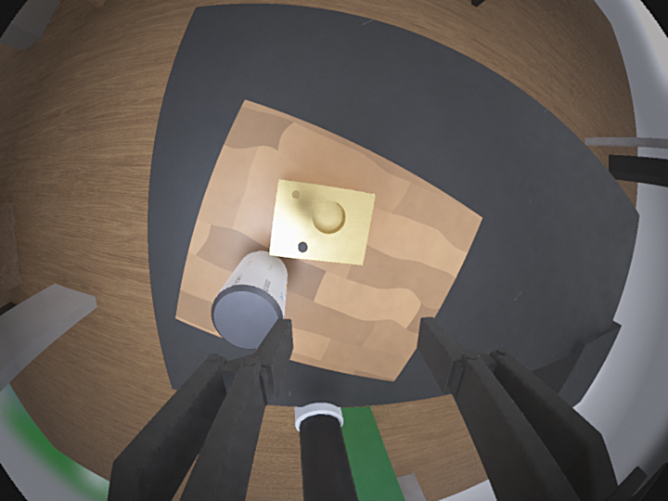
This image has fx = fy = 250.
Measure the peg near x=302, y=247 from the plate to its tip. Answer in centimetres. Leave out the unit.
0.6
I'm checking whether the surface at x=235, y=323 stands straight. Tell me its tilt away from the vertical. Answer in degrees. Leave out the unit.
90
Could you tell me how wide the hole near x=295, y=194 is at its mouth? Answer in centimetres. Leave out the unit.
0.8
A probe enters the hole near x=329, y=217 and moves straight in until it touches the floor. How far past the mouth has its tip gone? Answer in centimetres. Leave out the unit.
2.0
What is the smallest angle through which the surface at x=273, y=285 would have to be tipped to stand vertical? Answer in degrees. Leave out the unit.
0
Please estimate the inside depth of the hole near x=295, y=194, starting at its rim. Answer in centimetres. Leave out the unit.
0.9
